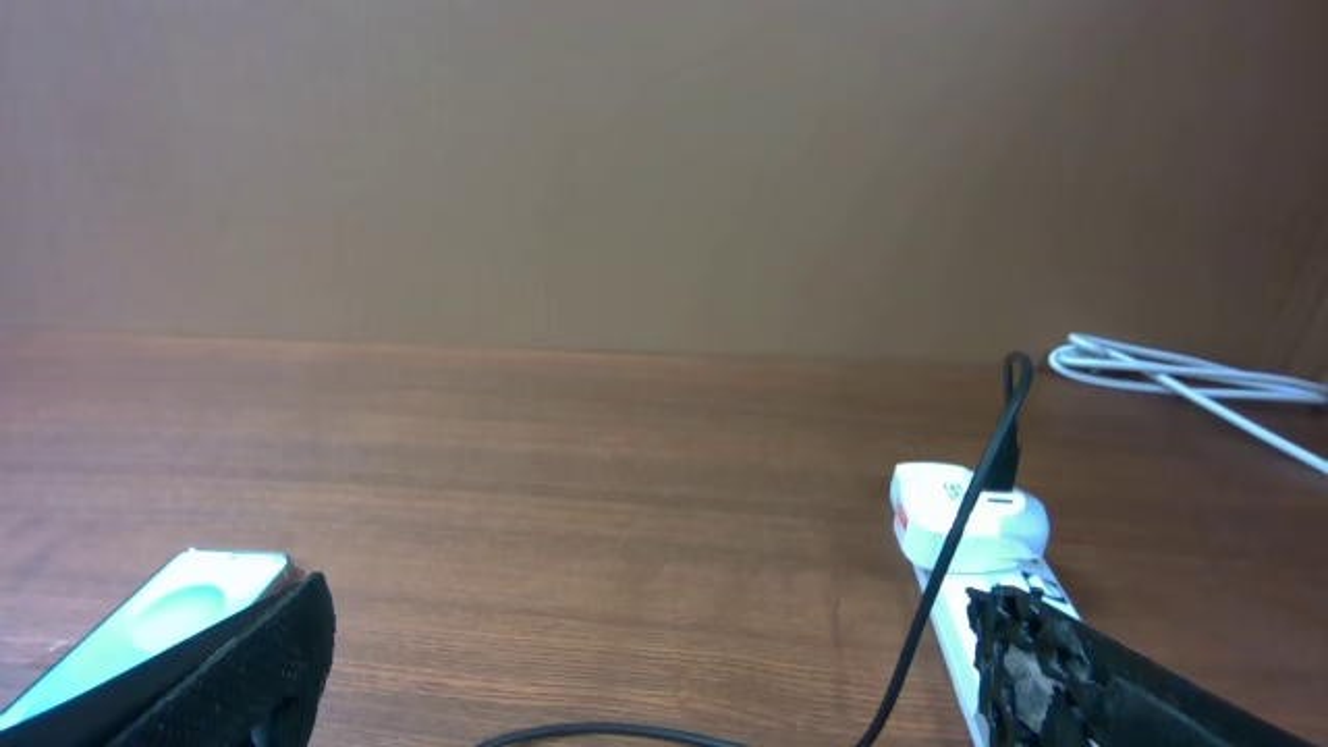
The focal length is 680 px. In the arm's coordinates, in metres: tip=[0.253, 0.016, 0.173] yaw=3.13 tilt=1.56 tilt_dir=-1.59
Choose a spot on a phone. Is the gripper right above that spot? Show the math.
Phone: at (210, 582)
Going straight down, the gripper lands: below the image
Offset right in the image ≈ -0.231 m
Offset up in the image ≈ 0.196 m
Image right, in the arm's axes = (cos(yaw), sin(yaw)) = (cos(3.13), sin(3.13)) = (-1.000, 0.012)
Image up, in the arm's axes = (-sin(yaw), cos(yaw)) = (-0.012, -1.000)
Move = offset right * image right + offset up * image up = -0.231 * (-1.000, 0.012) + 0.196 * (-0.012, -1.000) = (0.229, -0.199) m
New position = tip + move = (0.253, 0.016) + (0.229, -0.199) = (0.482, -0.183) m
Length of the move = sqrt(0.229^2 + (-0.199)^2) = 0.303 m
Lined up (within 0.02 m)? 0.303 >= 0.02, so no
